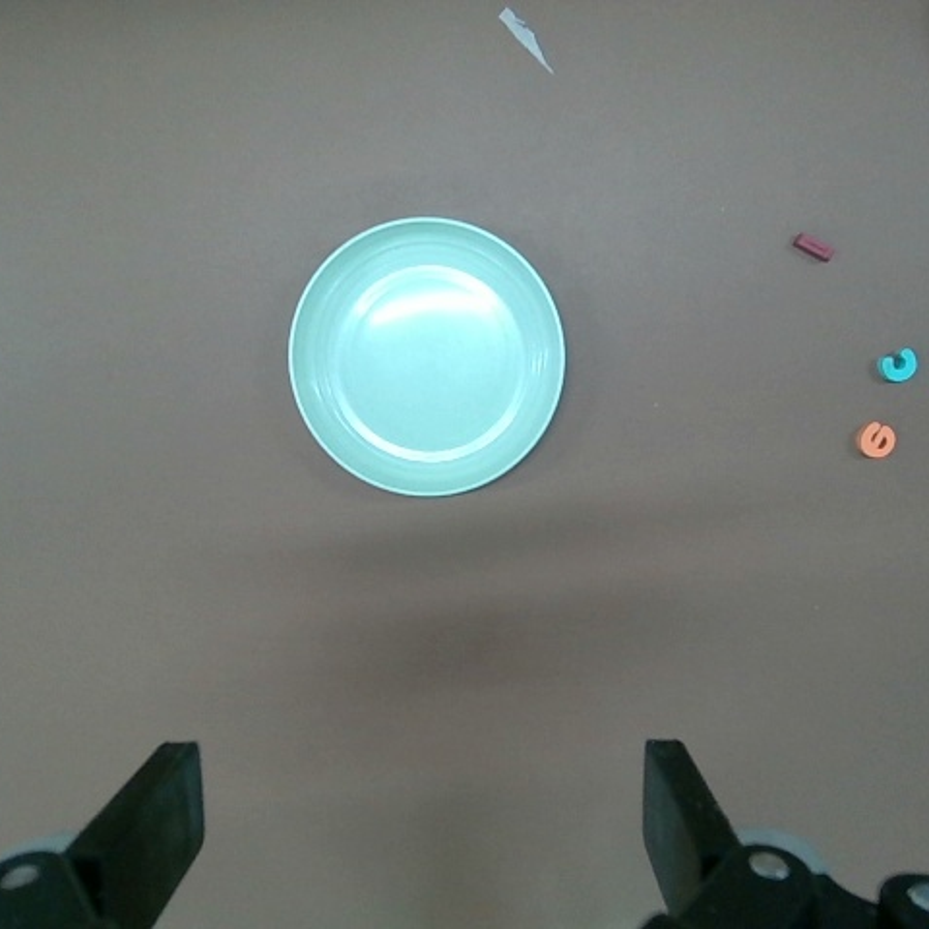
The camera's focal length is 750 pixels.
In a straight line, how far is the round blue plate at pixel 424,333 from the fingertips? 16.6 in
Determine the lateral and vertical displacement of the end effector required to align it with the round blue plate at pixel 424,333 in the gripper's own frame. left: 1.0 in, up: 5.1 in
